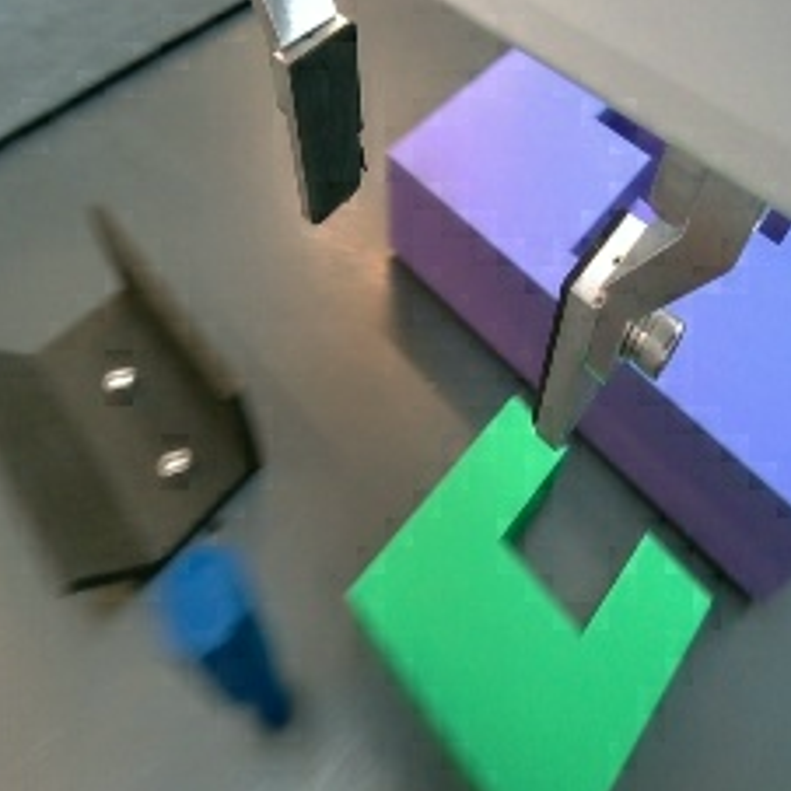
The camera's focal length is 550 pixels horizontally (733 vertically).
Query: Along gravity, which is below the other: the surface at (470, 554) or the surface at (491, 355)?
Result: the surface at (491, 355)
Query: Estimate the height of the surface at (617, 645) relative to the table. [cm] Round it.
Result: 3 cm
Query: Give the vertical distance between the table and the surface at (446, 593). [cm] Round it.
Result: 3 cm
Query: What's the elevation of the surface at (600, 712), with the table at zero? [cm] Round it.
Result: 3 cm
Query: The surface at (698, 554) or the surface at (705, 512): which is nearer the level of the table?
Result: the surface at (698, 554)
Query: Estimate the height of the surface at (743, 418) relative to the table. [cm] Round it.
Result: 5 cm
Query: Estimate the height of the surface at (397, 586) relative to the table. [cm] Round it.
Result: 3 cm
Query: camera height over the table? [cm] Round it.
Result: 23 cm
